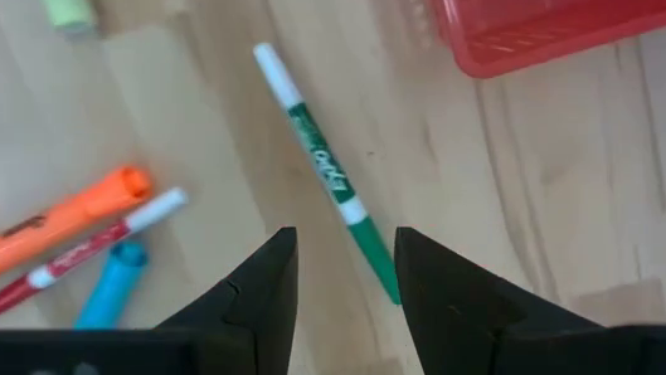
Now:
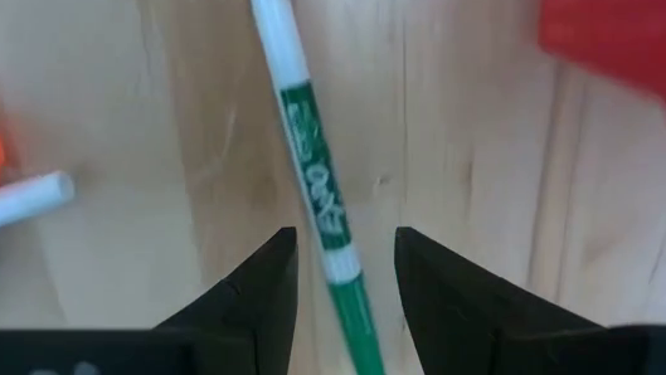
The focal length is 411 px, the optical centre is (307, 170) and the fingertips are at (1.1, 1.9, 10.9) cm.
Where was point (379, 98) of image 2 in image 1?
[351, 101]
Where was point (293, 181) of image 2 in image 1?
[307, 161]
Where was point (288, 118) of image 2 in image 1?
[294, 126]
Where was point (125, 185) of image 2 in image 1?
[214, 187]
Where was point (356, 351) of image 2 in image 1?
[378, 270]
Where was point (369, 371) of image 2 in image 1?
[391, 285]
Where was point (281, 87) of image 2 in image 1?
[287, 109]
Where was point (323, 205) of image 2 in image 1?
[330, 174]
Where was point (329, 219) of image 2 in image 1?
[336, 182]
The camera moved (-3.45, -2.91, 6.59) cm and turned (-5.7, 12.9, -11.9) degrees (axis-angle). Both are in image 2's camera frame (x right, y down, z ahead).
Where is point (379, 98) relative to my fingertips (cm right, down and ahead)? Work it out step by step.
Match in image 1: (351, 101)
Lens distortion: small
Without the rotation = (351, 101) rotated by (5.7, -12.9, 11.9) degrees = (277, 60)
Shift in x = 277 - 379 = -102 px
Pixels from centre = 277 - 307 = -30 px
Depth = (focal length × move right - pixels from centre × move ahead) / shift = (411 × (-3.45) - (-30) × 6.59) / (-102) = (-1417.95 - (-197.7)) / (-102) = -1220.25 / (-102) = 12.0 cm
Right of the camera = (x - centre x) × depth / focal length = (379 - 307) × 12.0 / 411 = 2.1 cm
Down from the camera = (y - centre y) × depth / focal length = (98 - 170) × 12.0 / 411 = -2.1 cm
Offset = (right, down, depth) - fingertips = (2.1, -2.1, 12.0) - (1.1, 1.9, 10.9) = (1.0, -4.0, 1.1) cm
Is that point where the fingertips would close? no
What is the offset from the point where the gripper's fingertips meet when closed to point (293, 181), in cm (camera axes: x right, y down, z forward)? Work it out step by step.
Match in image 1: (307, 161)
Lens distortion: small
Without the rotation = (307, 161) rotated by (5.7, -12.9, 11.9) degrees = (219, 110)
Shift in x = 219 - 293 = -74 px
Pixels from centre = 219 - 307 = -88 px
Depth = (focal length × move right - pixels from centre × move ahead) / shift = (411 × (-3.45) - (-88) × 6.59) / (-74) = (-1417.95 - (-579.92)) / (-74) = -838.03 / (-74) = 11.3 cm
Right of the camera = (x - centre x) × depth / focal length = (293 - 307) × 11.3 / 411 = -0.4 cm
Down from the camera = (y - centre y) × depth / focal length = (181 - 170) × 11.3 / 411 = 0.3 cm
Offset = (right, down, depth) - fingertips = (-0.4, 0.3, 11.3) - (1.1, 1.9, 10.9) = (-1.5, -1.6, 0.4) cm
Is that point where the fingertips would close? maybe
